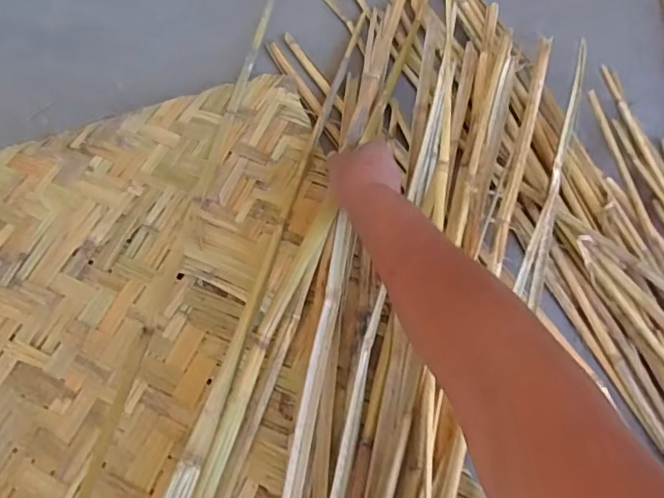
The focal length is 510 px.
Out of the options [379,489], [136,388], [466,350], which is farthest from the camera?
[136,388]

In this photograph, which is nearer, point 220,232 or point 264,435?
point 264,435

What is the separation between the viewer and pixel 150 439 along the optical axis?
1.632ft

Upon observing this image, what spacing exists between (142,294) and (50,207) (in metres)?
0.158

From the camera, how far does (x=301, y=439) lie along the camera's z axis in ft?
1.574

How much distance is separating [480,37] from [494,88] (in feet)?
0.363

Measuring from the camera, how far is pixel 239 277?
55.9 cm

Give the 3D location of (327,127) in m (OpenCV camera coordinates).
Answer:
(-0.007, -0.159, 0.653)

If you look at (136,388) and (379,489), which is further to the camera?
(136,388)

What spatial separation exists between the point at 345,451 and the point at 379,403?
55 mm

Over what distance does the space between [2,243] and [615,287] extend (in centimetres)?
67.2

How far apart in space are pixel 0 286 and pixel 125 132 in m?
0.228

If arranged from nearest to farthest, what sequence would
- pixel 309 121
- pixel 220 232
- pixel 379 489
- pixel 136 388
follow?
1. pixel 379 489
2. pixel 136 388
3. pixel 220 232
4. pixel 309 121

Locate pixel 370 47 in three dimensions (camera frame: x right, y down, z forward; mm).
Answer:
(53, -284, 701)

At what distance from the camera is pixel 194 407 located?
1.670ft

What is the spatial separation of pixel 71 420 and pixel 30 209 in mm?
246

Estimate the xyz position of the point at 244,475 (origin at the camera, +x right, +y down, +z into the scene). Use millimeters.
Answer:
(-82, 207, 483)

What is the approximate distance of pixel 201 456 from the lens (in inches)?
18.53

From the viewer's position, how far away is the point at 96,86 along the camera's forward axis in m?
0.670

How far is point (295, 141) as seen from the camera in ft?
2.070

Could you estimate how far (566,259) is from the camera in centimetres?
58.4

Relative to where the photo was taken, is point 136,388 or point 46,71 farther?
point 46,71

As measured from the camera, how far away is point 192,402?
510 mm
